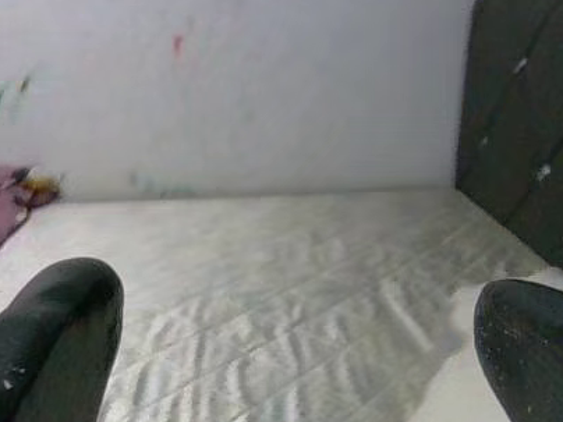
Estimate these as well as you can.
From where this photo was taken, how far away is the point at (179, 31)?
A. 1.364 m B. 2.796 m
A.
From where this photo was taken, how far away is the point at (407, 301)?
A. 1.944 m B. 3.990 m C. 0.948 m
C.
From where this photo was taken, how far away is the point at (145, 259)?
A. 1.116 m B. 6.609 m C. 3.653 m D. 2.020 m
A.
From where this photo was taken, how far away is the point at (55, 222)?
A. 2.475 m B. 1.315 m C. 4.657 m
B.
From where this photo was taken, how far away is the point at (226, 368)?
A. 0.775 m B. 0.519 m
A.
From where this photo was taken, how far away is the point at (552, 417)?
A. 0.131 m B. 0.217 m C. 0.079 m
C.
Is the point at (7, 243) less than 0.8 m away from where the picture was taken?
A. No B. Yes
A.
